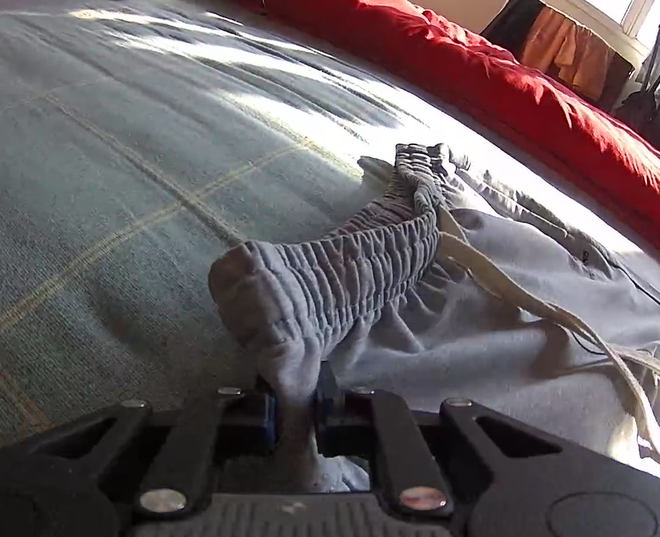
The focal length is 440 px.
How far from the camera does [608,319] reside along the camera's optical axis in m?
0.32

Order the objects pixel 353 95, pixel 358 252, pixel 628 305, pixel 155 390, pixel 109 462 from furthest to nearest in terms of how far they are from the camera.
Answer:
pixel 353 95 > pixel 628 305 > pixel 358 252 > pixel 155 390 > pixel 109 462

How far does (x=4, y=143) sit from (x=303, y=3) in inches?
27.28

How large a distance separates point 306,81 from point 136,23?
24.3cm

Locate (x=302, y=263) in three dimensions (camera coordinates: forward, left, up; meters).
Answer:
(0.169, 0.011, 0.002)

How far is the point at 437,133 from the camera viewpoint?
54.9 cm

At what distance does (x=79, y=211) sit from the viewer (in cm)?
19.5

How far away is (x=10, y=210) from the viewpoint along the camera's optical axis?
0.18 m

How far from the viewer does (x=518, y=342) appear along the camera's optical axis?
8.71 inches

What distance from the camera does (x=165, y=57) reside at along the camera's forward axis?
0.40m

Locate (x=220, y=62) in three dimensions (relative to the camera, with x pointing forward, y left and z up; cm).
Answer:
(44.4, 11.8, 22.9)

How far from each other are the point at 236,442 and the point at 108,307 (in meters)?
0.11

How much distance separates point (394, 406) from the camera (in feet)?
0.31

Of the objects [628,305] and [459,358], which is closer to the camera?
[459,358]

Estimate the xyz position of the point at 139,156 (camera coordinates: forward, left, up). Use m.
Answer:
(0.248, 0.116, 0.069)

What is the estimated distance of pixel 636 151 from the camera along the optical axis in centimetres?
74.9

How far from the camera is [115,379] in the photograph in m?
0.15

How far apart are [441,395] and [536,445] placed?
10.9 cm

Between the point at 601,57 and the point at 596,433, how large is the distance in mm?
1805

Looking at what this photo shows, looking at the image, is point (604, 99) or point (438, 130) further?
point (604, 99)

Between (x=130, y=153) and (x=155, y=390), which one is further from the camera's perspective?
(x=130, y=153)

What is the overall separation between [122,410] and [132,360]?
77mm

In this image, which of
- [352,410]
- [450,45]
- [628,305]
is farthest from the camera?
[450,45]
